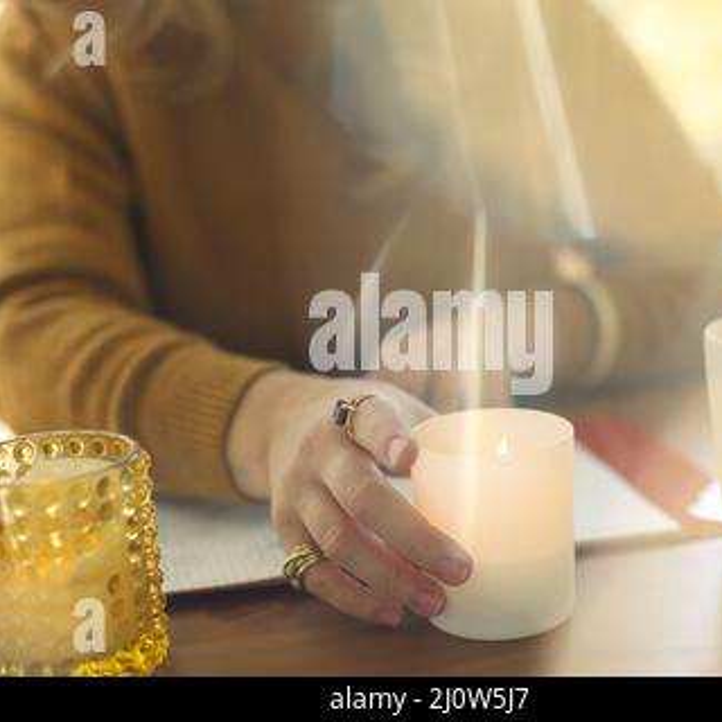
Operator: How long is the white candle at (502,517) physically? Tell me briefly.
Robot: Somewhere around 8.1 cm.
